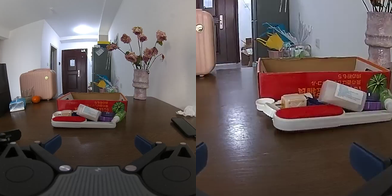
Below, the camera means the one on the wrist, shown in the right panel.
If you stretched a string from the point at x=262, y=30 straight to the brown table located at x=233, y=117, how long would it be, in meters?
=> ~2.975 meters
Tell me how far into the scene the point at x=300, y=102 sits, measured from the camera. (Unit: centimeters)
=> ~42.9 centimeters
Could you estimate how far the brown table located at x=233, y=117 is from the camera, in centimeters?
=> ~44.2 centimeters
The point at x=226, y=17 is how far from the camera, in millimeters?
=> ~4606 millimeters
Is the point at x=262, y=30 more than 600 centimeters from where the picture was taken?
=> No
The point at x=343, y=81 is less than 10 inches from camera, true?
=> No
